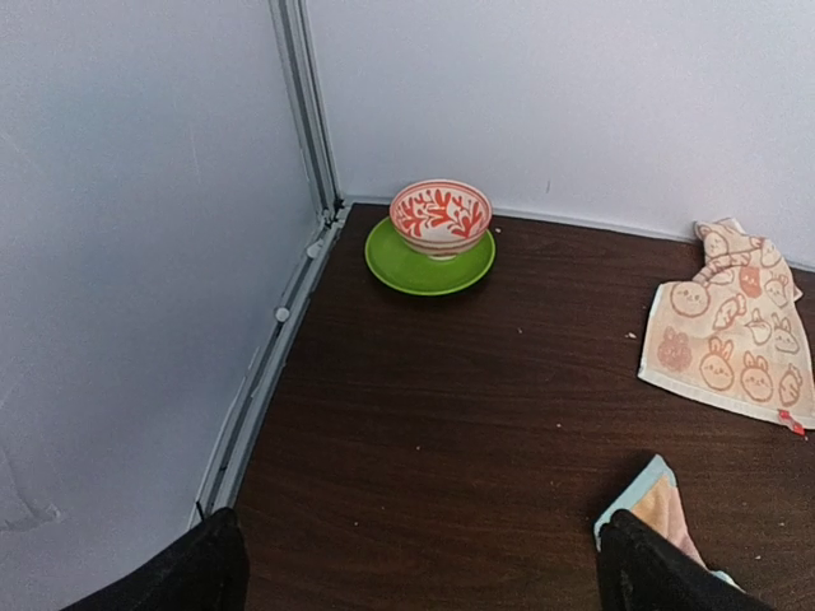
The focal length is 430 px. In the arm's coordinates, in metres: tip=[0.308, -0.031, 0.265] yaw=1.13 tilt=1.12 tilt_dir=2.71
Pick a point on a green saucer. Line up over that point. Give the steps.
Green saucer: pixel (403, 267)
Spot straight below the gripper: (430, 592)
Error right in the picture ≈ -0.029 m
Error up in the picture ≈ 0.335 m
Picture right, in the arm's axes = (cos(yaw), sin(yaw)) = (cos(1.13), sin(1.13)) = (0.427, 0.904)
Picture up, in the arm's axes = (-sin(yaw), cos(yaw)) = (-0.904, 0.427)
Move = error right × picture right + error up × picture up = -0.029 × (0.427, 0.904) + 0.335 × (-0.904, 0.427) = (-0.315, 0.117) m
New position = tip + move = (0.308, -0.031) + (-0.315, 0.117) = (-0.007, 0.086) m
Distance to move = √((-0.315)² + 0.117²) = 0.336 m
Lined up before moving (within 0.02 m)? 0.336 ≥ 0.02, so no
